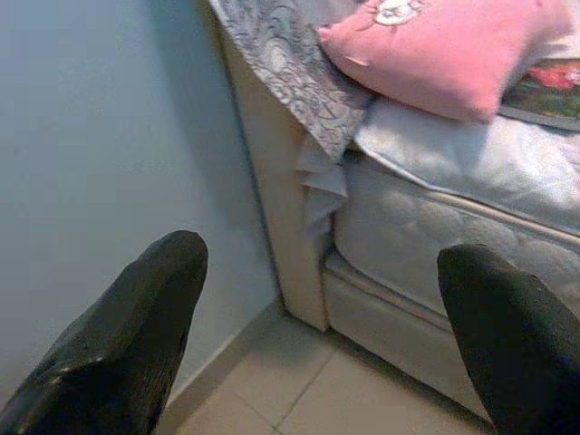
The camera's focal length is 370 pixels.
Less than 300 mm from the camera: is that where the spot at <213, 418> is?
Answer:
No
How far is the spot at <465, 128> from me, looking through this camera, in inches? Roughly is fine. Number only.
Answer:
19
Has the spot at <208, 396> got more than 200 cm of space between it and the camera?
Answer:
No
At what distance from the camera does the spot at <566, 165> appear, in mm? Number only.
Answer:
420
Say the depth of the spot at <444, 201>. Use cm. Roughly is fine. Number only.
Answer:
51
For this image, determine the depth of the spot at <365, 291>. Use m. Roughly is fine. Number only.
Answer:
0.73
